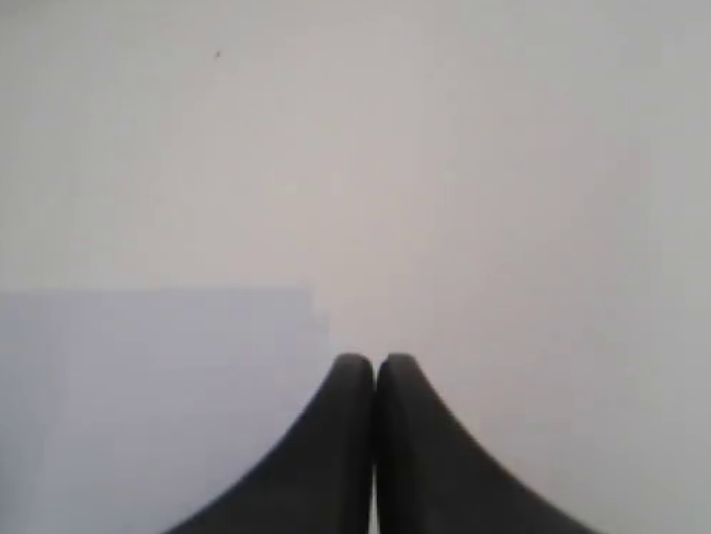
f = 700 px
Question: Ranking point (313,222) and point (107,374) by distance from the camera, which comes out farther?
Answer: Point (107,374).

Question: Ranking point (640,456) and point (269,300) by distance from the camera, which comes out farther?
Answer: Point (269,300).

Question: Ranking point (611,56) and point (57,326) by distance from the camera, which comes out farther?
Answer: Point (57,326).

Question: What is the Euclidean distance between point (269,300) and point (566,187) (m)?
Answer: 0.129 m.

